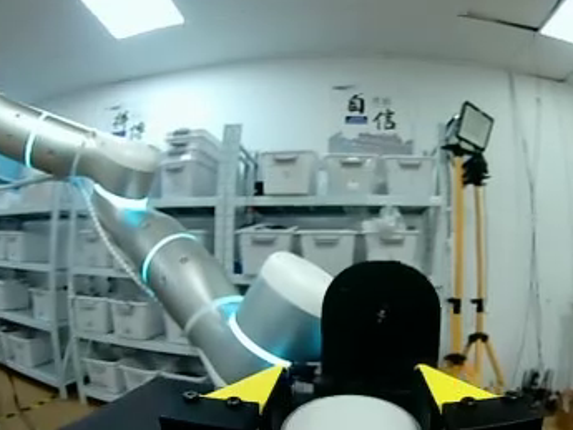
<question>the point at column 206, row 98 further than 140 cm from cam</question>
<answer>yes</answer>
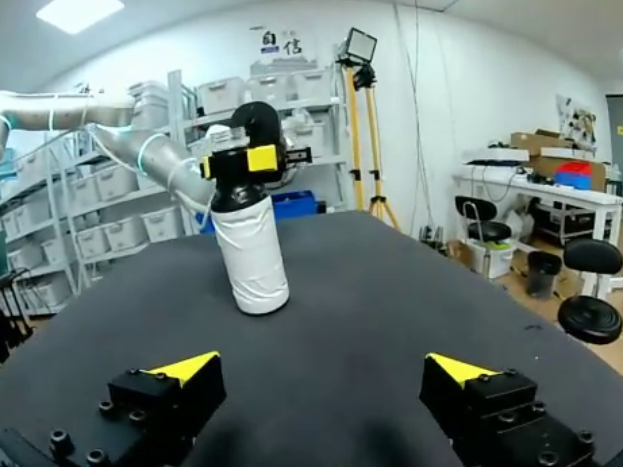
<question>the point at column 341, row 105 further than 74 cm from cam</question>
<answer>yes</answer>
